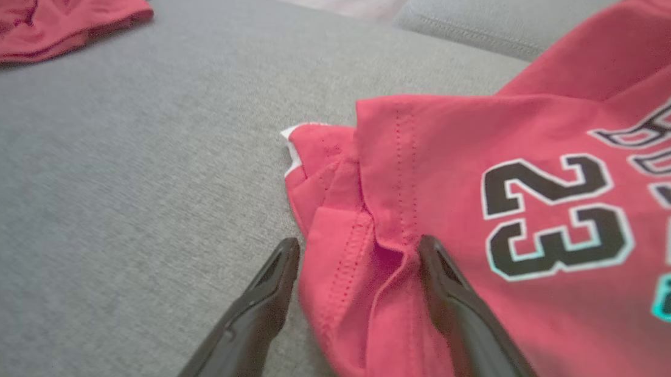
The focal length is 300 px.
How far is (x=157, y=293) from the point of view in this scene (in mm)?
106

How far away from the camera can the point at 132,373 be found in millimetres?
91

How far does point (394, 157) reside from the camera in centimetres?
10.3

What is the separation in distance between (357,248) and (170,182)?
0.316ft

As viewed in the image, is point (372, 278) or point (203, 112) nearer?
point (372, 278)

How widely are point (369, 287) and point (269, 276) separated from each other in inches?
1.19

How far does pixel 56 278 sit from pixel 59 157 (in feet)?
0.232

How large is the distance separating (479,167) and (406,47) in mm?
180

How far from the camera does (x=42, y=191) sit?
140 mm

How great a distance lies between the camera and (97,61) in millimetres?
216

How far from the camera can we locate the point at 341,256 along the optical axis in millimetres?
91

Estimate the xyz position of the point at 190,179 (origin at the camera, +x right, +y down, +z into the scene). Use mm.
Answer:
(-66, -4, 141)

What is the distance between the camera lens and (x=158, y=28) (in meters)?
0.254

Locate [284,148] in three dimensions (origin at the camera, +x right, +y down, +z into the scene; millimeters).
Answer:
(-25, -19, 153)

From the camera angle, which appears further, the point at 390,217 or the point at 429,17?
the point at 429,17

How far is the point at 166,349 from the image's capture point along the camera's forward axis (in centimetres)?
9.4

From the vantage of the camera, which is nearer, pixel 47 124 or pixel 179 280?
pixel 179 280

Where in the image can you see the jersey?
[511,162]
